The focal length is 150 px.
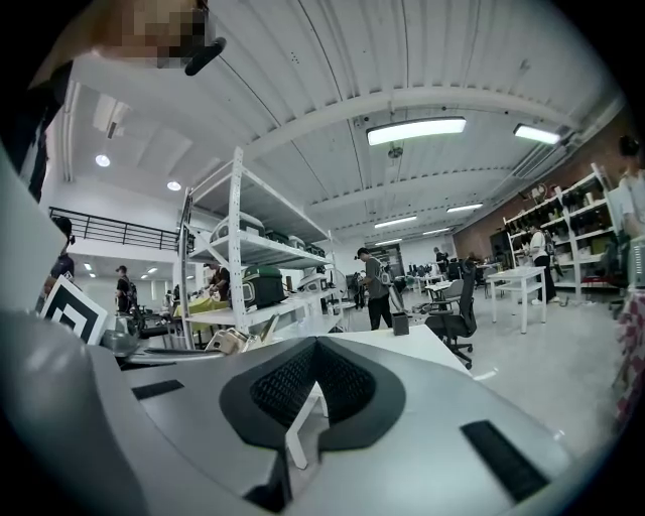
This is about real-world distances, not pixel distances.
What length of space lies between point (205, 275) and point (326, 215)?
10.151ft

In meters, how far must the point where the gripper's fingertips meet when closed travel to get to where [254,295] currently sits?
0.82

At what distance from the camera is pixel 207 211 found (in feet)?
3.49

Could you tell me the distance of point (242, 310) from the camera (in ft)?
2.09

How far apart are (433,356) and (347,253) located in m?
4.76

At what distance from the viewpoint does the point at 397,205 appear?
3558mm

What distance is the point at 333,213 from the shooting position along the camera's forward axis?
3718 mm

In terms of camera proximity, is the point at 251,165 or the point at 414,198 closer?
the point at 251,165

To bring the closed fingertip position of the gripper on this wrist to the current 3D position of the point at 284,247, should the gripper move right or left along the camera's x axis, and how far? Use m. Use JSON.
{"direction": "left", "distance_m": 0.245}

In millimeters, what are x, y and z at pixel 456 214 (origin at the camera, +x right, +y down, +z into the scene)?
(4698, -1632, 4081)

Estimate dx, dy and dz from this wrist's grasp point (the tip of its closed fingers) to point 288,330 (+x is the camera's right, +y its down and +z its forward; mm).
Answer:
(-351, 750, 1575)

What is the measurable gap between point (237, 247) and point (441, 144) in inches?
115.70

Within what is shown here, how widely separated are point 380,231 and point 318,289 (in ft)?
12.09

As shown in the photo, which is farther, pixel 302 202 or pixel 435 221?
pixel 435 221

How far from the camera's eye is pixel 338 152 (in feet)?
6.05

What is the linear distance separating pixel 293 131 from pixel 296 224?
1.02 metres

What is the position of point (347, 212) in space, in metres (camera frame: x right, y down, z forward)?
(0.707, -1.254, 3.723)

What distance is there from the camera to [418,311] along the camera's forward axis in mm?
3132

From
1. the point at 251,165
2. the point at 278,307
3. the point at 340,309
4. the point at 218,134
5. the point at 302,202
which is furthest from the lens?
the point at 302,202

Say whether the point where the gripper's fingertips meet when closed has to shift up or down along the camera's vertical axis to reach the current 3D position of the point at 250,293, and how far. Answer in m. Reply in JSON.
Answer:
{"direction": "down", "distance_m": 0.135}

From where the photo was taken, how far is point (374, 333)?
925mm

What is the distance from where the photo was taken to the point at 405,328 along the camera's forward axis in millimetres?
769

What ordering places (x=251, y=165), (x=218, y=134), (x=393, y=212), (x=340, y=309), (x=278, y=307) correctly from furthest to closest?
1. (x=393, y=212)
2. (x=340, y=309)
3. (x=251, y=165)
4. (x=218, y=134)
5. (x=278, y=307)

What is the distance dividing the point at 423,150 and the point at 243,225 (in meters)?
2.68

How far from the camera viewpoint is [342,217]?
400.8 centimetres

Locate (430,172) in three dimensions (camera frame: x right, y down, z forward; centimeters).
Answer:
(212.4, -169.2, 228.1)

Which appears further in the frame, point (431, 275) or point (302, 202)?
point (431, 275)
